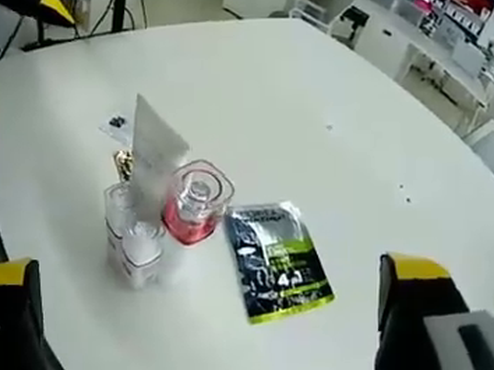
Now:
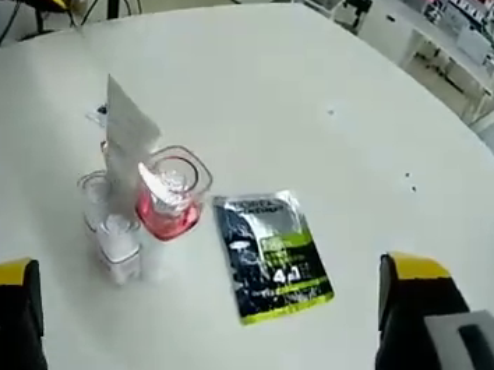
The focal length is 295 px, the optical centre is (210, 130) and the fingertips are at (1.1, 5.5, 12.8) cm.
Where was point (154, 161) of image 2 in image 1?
[182, 173]
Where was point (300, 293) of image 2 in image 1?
[302, 295]
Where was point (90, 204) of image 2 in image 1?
[117, 212]
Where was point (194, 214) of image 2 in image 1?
[216, 221]
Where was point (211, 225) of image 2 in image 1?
[221, 232]
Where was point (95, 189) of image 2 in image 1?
[123, 198]
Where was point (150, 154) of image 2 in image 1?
[177, 167]
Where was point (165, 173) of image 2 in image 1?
[192, 184]
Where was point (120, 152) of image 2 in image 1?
[146, 165]
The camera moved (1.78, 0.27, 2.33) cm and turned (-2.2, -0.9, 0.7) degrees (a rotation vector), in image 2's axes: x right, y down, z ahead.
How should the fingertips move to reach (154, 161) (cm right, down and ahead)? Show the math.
Same point in image 1: (182, 173)
Lens distortion: small
With the camera's turn undone = (182, 173) rotated by (2.2, 0.9, -0.7) degrees = (187, 162)
Parallax in x = 187 - 154 = 33 px
Pixels from centre = 187 - 210 = -23 px
Depth = (focal length * move right - pixels from centre * move ahead) / parallax = (295 * 1.78 - (-23) * 2.33) / 33 = (525.1 - (-53.59)) / 33 = 578.69 / 33 = 17.5 cm
Right of the camera = (x - centre x) * depth / focal length = (154 - 210) * 17.5 / 295 = -3.3 cm
Down from the camera = (y - centre y) * depth / focal length = (161 - 130) * 17.5 / 295 = 1.8 cm
From the fingertips = (right, down, depth) - fingertips = (-3.3, 1.8, 17.5) - (1.1, 5.5, 12.8) = (-4.4, -3.7, 4.7) cm
Between the fingers? no
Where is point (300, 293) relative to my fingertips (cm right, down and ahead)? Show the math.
Same point in image 1: (302, 295)
Lens distortion: too large to triangulate
Estimated depth ≈ 28.3 cm
Right of the camera ≈ 10.0 cm
Down from the camera ≈ 18.3 cm
From the fingertips = (right, down, depth) - fingertips = (10.0, 18.3, 28.3) - (1.1, 5.5, 12.8) = (8.9, 12.8, 15.5) cm
Between the fingers? no
